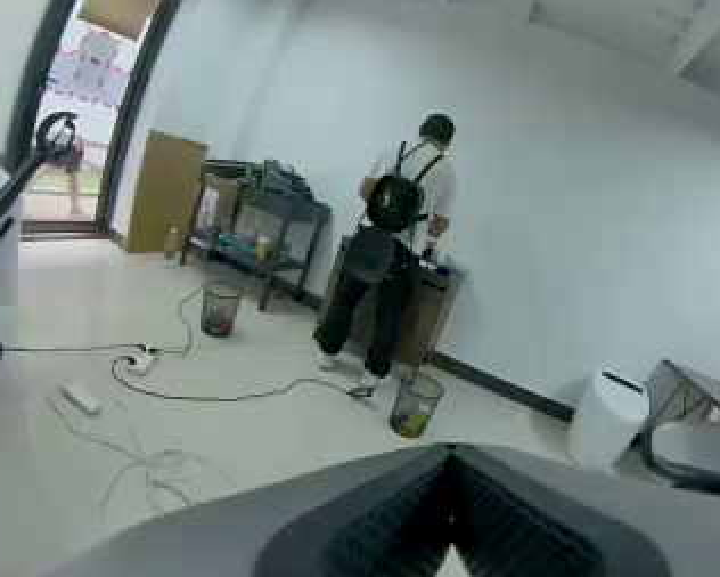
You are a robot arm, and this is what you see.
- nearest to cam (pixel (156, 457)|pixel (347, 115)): Pixel (156, 457)
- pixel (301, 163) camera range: 284 centimeters
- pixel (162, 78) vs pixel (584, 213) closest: Pixel (584, 213)
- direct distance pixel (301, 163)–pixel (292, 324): 134 centimeters
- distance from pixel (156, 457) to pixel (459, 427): 149 centimeters
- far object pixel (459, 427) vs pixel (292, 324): Pixel (292, 324)
